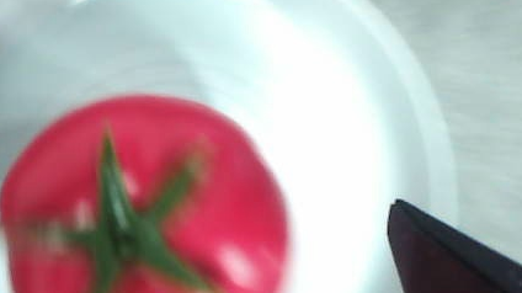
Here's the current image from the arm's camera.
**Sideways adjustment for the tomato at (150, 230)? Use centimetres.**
left: 0.9

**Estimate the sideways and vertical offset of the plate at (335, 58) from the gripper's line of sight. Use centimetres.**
right: 5.2 and up: 1.0

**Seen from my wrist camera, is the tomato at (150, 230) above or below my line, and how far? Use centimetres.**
down: 0.9

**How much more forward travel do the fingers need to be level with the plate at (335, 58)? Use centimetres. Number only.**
8.3

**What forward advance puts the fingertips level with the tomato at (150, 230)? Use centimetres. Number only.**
0.9

